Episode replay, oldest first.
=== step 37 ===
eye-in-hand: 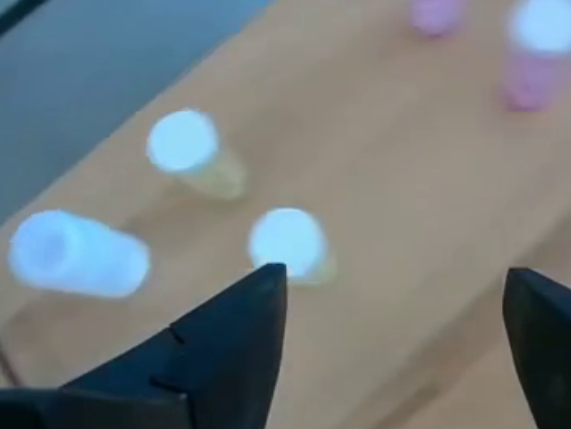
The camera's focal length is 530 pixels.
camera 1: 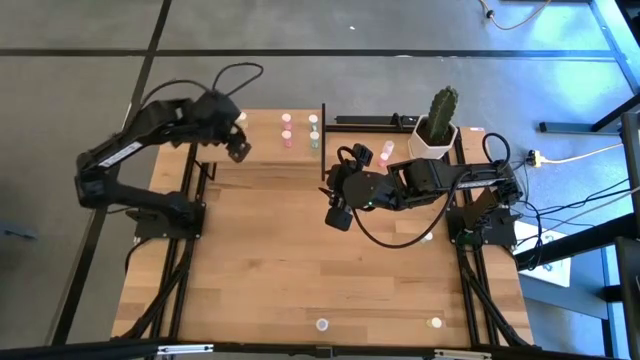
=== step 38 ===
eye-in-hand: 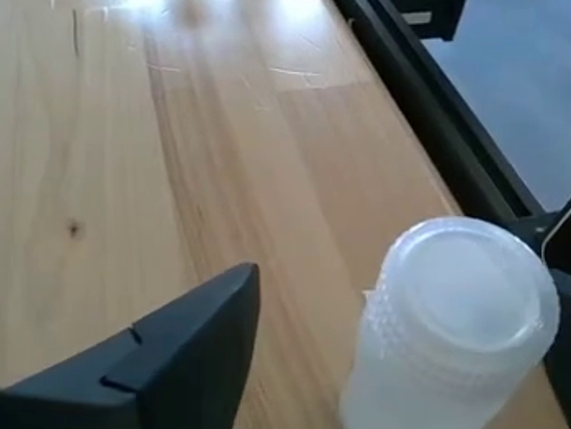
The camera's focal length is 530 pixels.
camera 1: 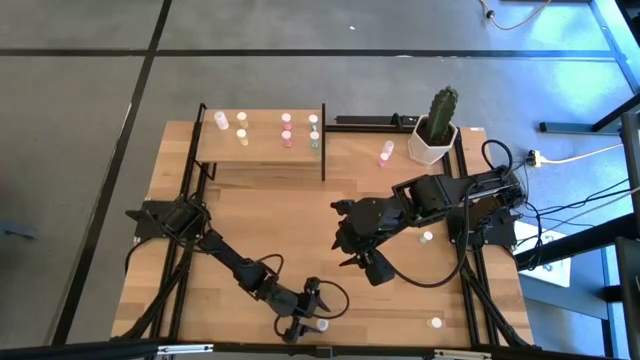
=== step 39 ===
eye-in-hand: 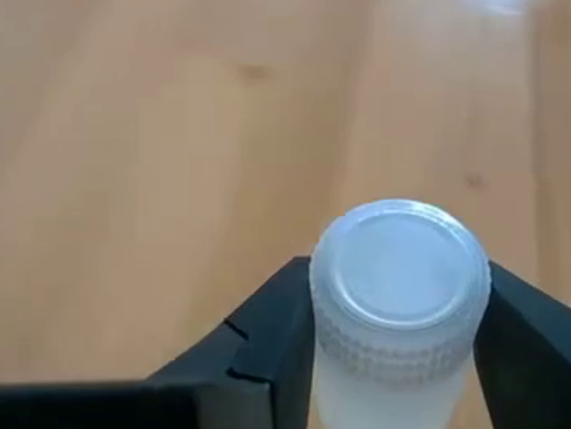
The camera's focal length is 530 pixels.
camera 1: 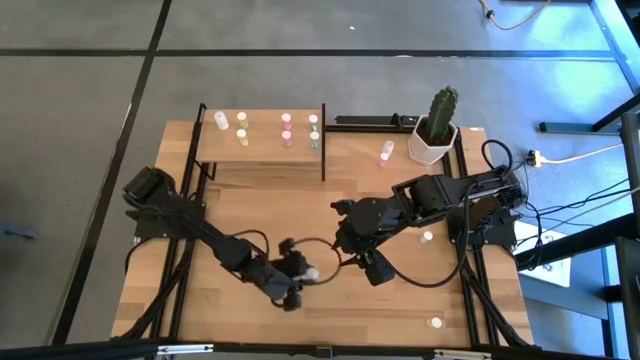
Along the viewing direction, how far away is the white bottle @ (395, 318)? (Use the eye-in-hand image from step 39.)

8.8 centimetres from the camera.

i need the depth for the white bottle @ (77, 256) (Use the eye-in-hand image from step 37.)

22.9 centimetres or so.

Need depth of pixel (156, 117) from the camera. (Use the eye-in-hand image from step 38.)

The depth is 20.7 centimetres.

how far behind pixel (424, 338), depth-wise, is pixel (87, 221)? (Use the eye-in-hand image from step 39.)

by 14.6 centimetres

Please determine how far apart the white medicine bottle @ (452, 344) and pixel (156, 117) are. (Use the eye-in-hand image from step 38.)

Approximately 15.5 centimetres.

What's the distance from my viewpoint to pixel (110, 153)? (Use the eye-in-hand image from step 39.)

Pixel (110, 153) sits about 24.9 centimetres away.

